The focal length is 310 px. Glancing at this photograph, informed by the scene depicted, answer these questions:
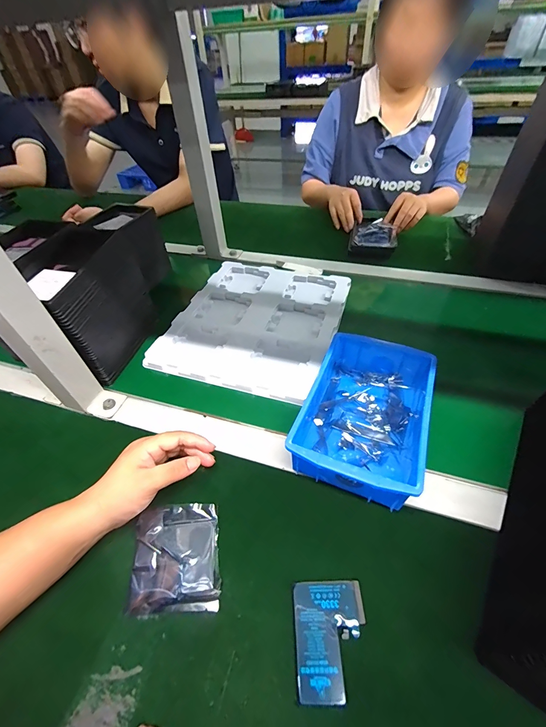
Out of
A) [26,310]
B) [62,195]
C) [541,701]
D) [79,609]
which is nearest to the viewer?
[541,701]

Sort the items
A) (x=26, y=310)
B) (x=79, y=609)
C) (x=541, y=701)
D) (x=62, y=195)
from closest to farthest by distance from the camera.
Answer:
(x=541, y=701)
(x=79, y=609)
(x=26, y=310)
(x=62, y=195)

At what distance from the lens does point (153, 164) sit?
3.420 feet

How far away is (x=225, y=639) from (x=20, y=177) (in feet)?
5.414

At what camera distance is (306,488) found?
1.129 ft

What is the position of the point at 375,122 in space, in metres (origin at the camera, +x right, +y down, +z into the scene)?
(0.295, -0.693, 0.890)

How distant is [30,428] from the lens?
0.425 metres

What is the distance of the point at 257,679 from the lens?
24.5cm

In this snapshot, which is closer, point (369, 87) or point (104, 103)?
point (104, 103)

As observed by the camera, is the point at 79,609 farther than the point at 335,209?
No

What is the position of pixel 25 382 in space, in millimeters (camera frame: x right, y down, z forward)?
(-387, 29, 483)

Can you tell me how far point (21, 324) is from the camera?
12.88 inches

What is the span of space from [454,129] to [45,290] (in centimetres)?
107.9

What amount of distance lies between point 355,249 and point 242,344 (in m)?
0.377

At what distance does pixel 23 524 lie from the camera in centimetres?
28.2

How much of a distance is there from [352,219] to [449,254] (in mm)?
242

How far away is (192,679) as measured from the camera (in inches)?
9.69

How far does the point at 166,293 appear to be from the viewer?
579 mm

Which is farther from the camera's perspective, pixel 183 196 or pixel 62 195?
pixel 62 195

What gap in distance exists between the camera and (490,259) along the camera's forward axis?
1.962 ft

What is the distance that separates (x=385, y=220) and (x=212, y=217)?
0.425 metres

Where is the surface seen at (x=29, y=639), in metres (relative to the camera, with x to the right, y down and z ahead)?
(-0.209, 0.237, 0.265)

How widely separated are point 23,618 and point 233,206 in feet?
3.007
